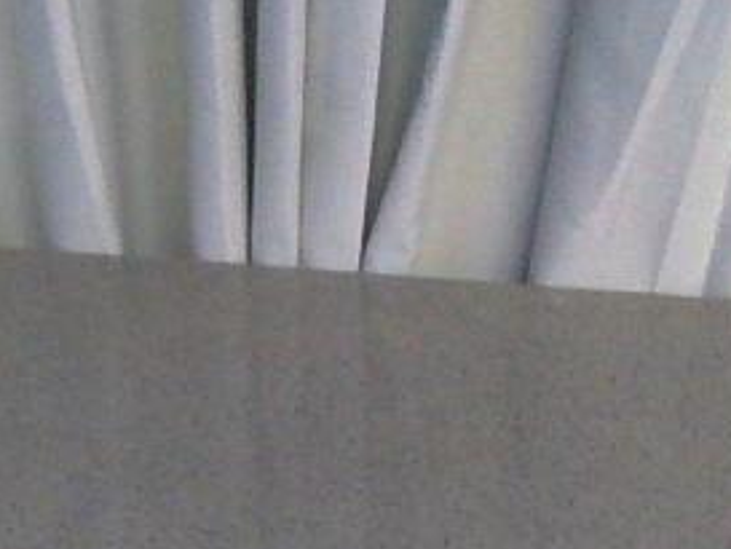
What distance separates the point at x=140, y=378 from the camera? No need to be exact.
Answer: 57 cm
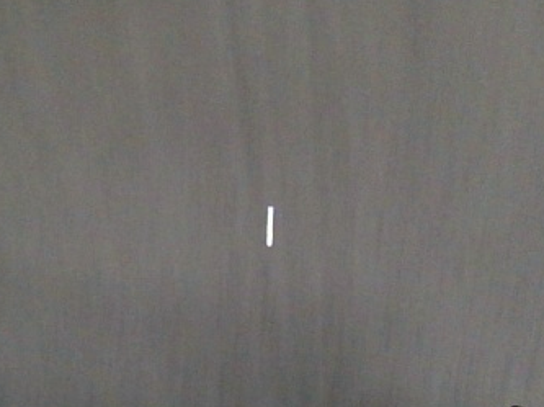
What distance separates the point at x=22, y=123 from the camera? No need to be exact.
Answer: 46 cm
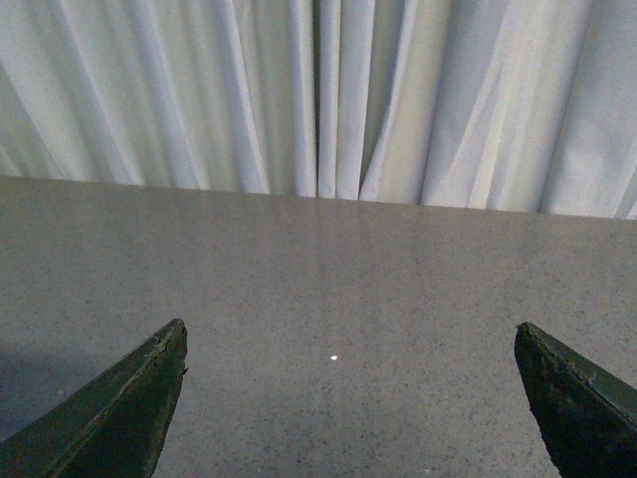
What distance separates the point at x=63, y=416 from the camera? No need to be exact.
Answer: 7 cm
